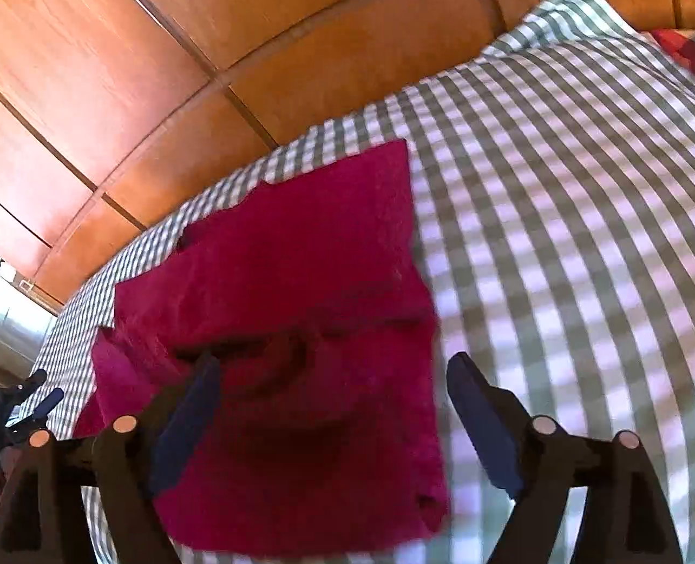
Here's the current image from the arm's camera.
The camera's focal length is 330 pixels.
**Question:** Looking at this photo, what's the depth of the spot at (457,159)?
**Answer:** About 27 cm from the camera.

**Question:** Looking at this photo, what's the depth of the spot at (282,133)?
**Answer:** About 48 cm from the camera.

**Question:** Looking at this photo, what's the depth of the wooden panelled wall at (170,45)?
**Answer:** About 34 cm from the camera.

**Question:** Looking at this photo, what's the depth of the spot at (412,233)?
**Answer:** About 25 cm from the camera.

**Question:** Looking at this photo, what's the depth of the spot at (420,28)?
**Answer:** About 34 cm from the camera.

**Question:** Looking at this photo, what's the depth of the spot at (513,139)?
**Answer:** About 25 cm from the camera.

